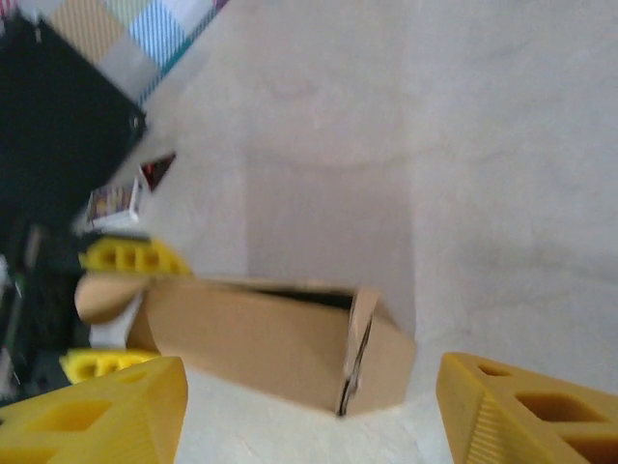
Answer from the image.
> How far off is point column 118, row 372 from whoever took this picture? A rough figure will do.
0.08m.
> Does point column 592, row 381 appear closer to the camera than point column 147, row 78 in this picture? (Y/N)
Y.
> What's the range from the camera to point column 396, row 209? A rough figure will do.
0.38m.
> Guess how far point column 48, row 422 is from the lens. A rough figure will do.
0.07m.
